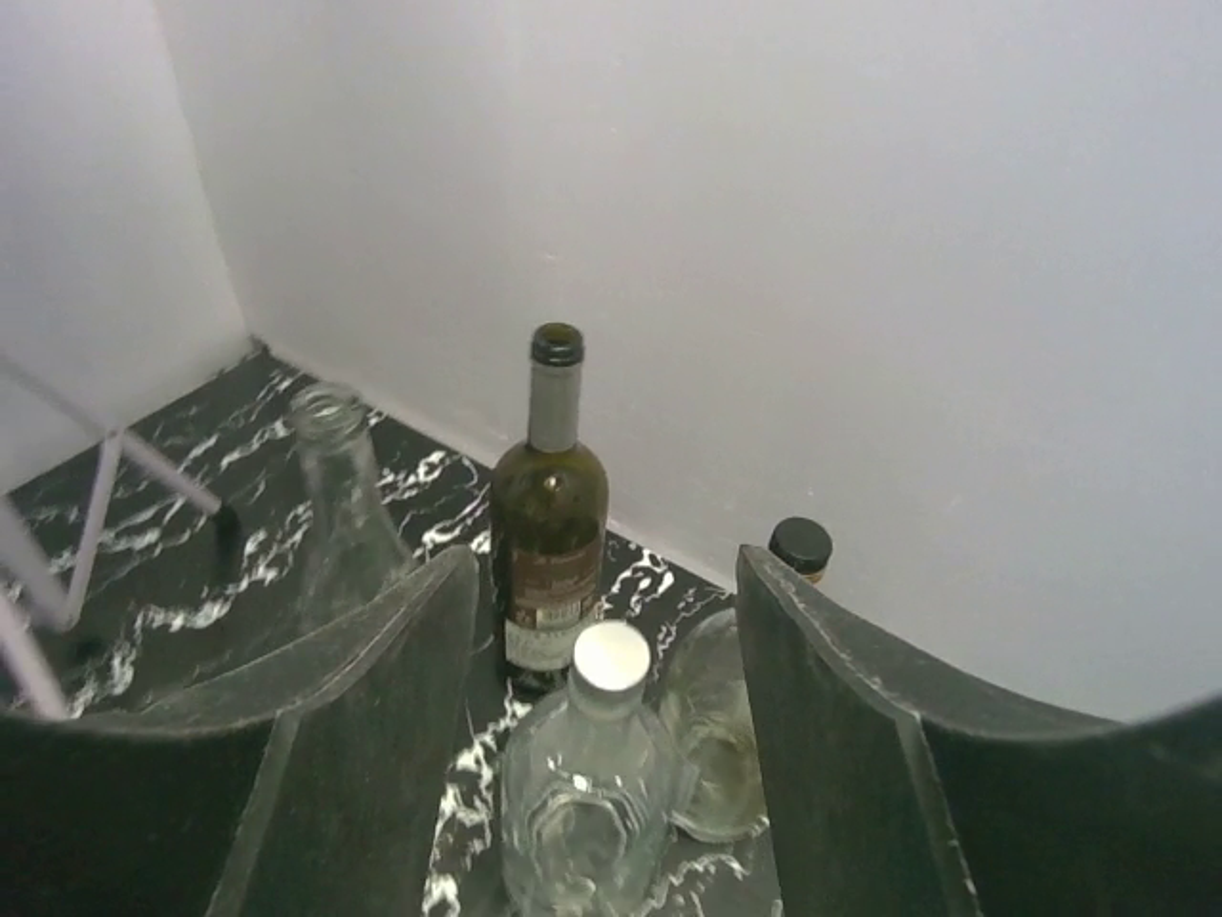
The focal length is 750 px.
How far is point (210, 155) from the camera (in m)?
0.724
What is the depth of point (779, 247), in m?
0.472
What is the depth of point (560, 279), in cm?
58.1
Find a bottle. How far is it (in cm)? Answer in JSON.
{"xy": [548, 482], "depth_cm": 43.3}
